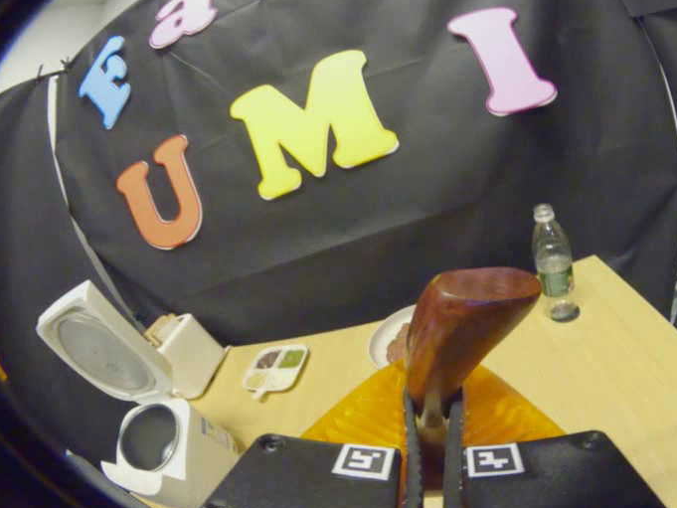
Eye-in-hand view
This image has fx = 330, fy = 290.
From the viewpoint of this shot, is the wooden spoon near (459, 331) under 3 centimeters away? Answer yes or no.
no
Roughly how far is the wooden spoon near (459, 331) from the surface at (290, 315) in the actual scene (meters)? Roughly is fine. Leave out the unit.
0.80
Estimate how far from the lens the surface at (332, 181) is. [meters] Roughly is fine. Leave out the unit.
0.71
